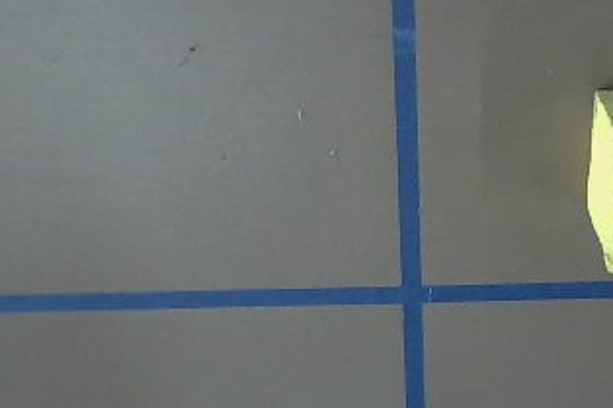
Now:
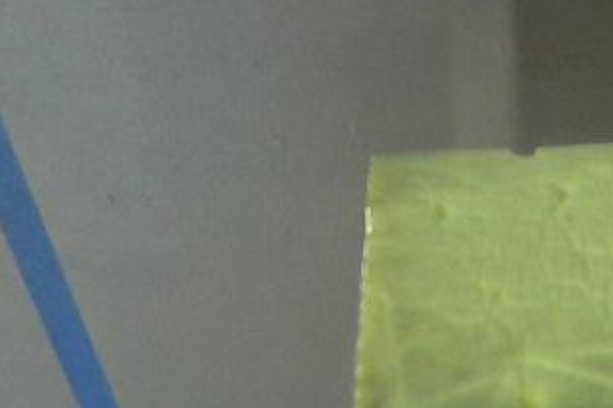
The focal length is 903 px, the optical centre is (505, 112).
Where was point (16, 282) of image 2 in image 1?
[392, 137]
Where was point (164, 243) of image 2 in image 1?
[476, 122]
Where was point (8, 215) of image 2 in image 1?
[401, 97]
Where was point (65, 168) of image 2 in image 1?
[438, 73]
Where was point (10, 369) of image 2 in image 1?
[370, 192]
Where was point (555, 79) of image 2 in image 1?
out of view
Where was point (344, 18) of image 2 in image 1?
[598, 8]
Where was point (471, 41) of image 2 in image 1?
out of view
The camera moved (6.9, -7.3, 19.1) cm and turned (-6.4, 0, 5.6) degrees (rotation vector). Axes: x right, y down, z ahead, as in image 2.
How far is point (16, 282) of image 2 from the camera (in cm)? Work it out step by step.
Same point in image 1: (392, 137)
Lens distortion: small
With the camera's turn undone = (392, 137) rotated by (6.4, 0, -5.6) degrees = (390, 47)
Disparity in x = 390 - 16 = 374 px
Pixels from centre = 390 - 505 = -115 px
Depth = (focal length * move right - pixels from centre * move ahead) / disparity = (903 * 6.9 - (-115) * 19.1) / 374 = (6230.7 - (-2196.5)) / 374 = 8427.2 / 374 = 22.5 cm
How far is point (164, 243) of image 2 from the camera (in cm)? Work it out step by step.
Same point in image 1: (476, 122)
Lens distortion: small
With the camera's turn undone = (476, 122) rotated by (6.4, 0, -5.6) degrees = (472, 24)
Disparity in x = 472 - 164 = 308 px
Pixels from centre = 472 - 505 = -33 px
Depth = (focal length * move right - pixels from centre * move ahead) / disparity = (903 * 6.9 - (-33) * 19.1) / 308 = (6230.7 - (-630.3)) / 308 = 6861 / 308 = 22.3 cm
